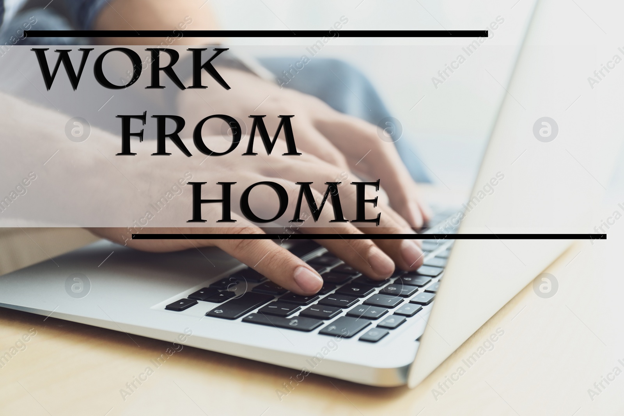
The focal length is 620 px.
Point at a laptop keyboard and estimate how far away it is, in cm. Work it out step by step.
Position in the image: (334, 297)
Edge pixels: (167, 307), (439, 285)
Span in the image = sqrt((439 - 167)**2 + (307 - 285)**2) = 273 px
True span ~ 12.9 cm
Depth = focal length * true span / span in the image = 620 * 12.9 / 273 = 29.3 cm
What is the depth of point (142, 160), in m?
0.397
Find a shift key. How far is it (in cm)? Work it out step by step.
Position in the image: (240, 305)
Edge pixels: (207, 315), (273, 296)
Span in the image = sqrt((273 - 207)**2 + (315 - 296)**2) = 69 px
True span ~ 3.1 cm
Depth = focal length * true span / span in the image = 620 * 3.1 / 69 = 27.9 cm
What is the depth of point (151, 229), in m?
0.376
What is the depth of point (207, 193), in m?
0.391
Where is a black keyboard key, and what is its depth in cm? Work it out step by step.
Position in the image: (284, 322)
Edge pixels: (243, 318), (321, 324)
Span in the image = sqrt((321 - 243)**2 + (324 - 318)**2) = 78 px
True span ~ 3.4 cm
Depth = focal length * true span / span in the image = 620 * 3.4 / 78 = 27.0 cm
